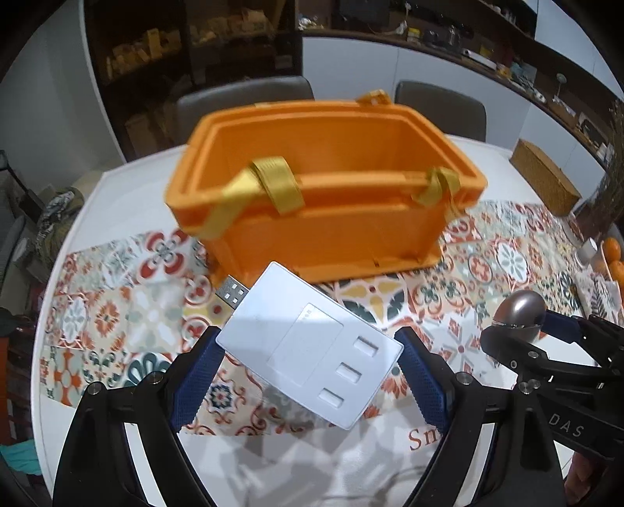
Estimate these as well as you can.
**Question:** What does the silver USB plug located at x=233, y=291 measure across?
**Answer:** 1.3 cm

**Question:** Say the depth of the white round table located at x=129, y=183.
**Answer:** 41.6 cm

**Question:** What distance separates the open orange crate located at x=324, y=218 from the silver USB plug located at x=233, y=291?
**Answer:** 10.6 cm

